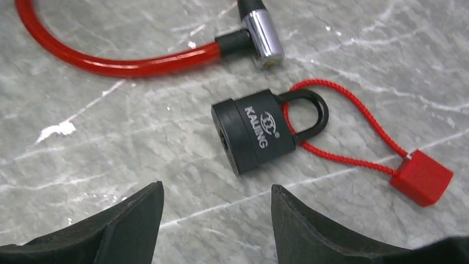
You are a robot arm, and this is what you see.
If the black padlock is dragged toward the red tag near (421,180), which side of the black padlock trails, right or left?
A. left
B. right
A
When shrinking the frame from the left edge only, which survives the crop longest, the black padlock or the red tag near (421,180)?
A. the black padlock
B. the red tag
B
